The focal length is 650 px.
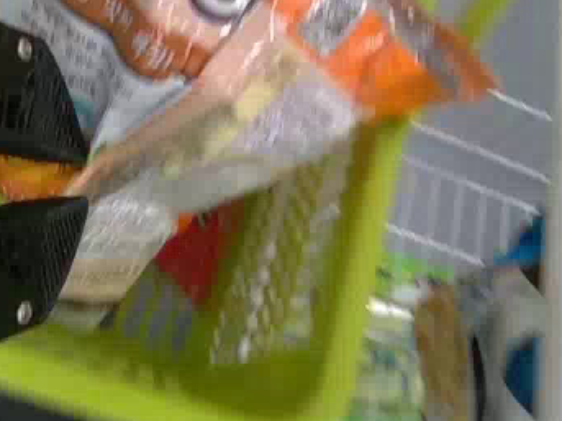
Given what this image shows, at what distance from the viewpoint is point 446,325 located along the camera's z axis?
0.476 m

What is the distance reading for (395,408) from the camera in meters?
0.719

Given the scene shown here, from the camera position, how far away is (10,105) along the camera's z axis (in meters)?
0.142

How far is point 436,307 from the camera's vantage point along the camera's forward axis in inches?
19.49

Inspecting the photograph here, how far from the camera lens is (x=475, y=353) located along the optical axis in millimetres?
436

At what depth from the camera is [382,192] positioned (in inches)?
9.39

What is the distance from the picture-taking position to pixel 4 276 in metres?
0.140

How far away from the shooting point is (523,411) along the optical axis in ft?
1.266
